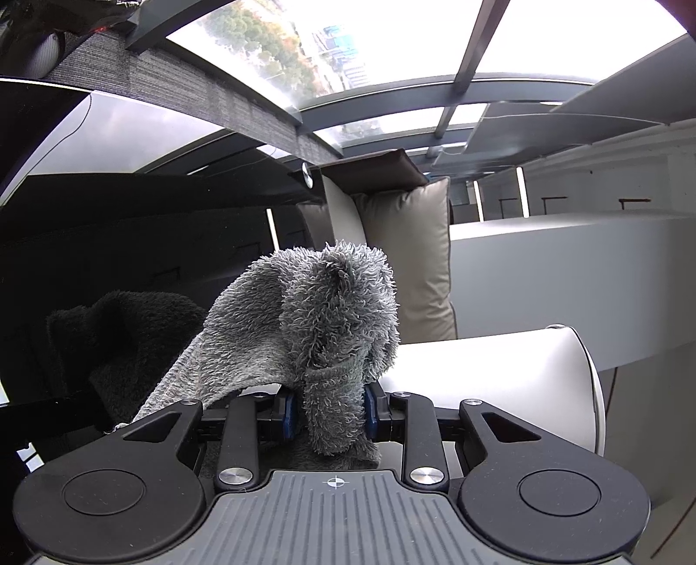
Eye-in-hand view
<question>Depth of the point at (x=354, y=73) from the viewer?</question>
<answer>1534 mm, roughly.</answer>
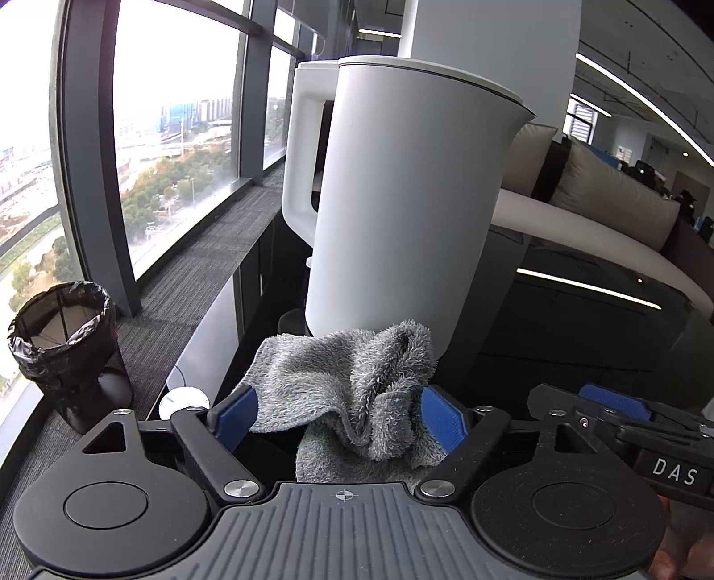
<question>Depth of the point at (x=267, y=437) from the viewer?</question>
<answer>234 mm, roughly.</answer>
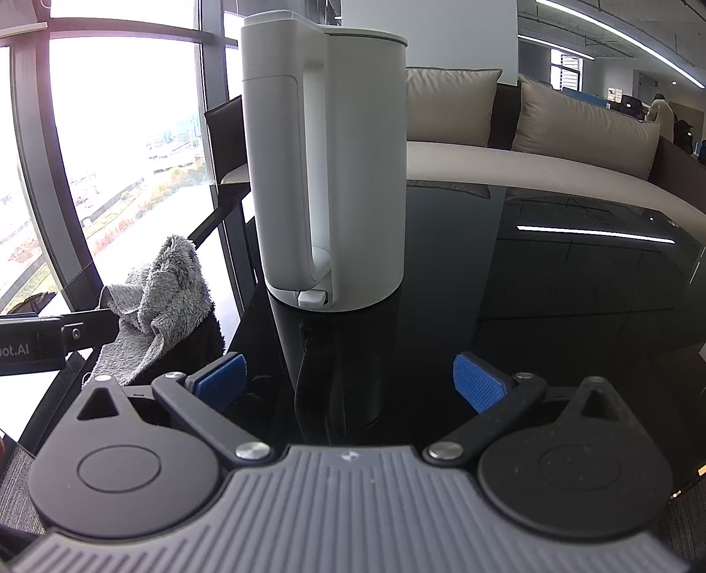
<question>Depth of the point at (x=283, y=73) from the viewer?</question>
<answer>161 mm, roughly.</answer>
